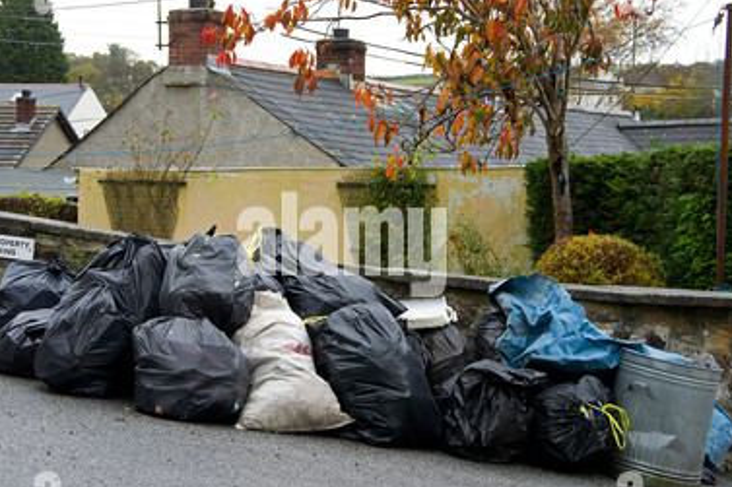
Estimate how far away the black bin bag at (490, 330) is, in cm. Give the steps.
Opposite edges: (495, 306), (485, 358)
Real size ≈ 33.2 cm
Size in the image = √((495 - 485)² + (358 - 306)²) = 53 px
Focal length ≈ 860 px
Depth = focal length · real size / size in the image = 860 · 33.2 / 53 = 538.7 cm
